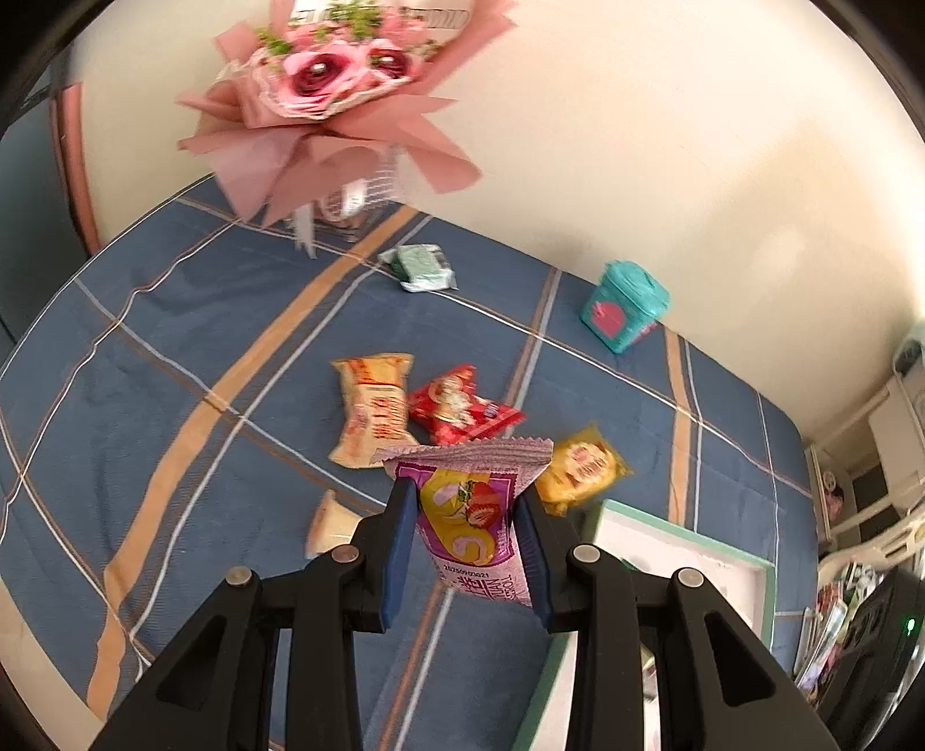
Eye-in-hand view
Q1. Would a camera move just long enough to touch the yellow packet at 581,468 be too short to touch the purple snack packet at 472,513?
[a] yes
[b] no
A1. b

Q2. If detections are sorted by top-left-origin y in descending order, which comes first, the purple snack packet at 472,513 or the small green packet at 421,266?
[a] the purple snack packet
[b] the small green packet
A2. a

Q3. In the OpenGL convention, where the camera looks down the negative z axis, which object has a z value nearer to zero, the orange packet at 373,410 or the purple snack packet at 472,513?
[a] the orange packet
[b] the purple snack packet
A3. b

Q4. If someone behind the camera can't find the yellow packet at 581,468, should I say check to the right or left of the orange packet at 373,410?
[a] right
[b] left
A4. a

